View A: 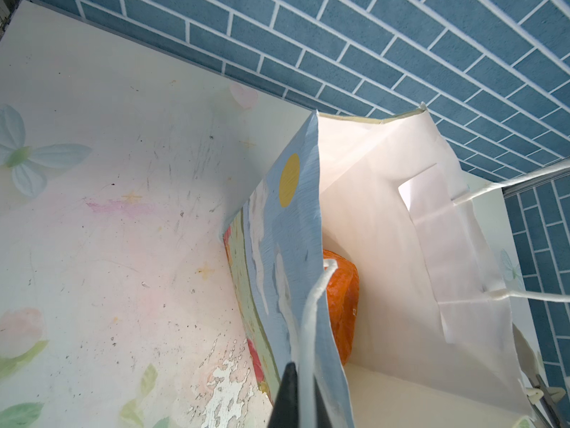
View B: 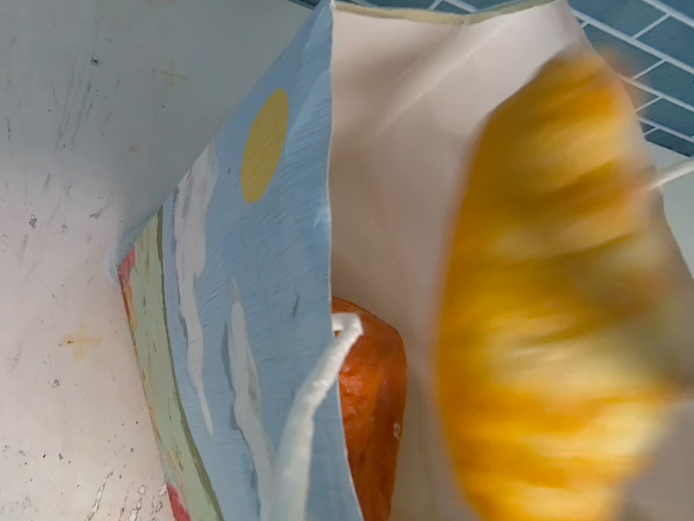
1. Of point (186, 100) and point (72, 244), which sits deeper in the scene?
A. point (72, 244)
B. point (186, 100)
B
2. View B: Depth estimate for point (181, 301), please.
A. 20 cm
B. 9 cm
A
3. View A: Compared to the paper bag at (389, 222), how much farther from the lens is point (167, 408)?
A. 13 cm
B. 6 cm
B
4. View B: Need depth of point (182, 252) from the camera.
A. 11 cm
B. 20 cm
B
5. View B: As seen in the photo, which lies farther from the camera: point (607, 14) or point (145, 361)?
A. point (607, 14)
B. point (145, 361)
A
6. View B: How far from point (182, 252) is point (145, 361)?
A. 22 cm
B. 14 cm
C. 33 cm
B
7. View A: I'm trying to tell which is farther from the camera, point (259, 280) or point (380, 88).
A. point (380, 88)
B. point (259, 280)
A
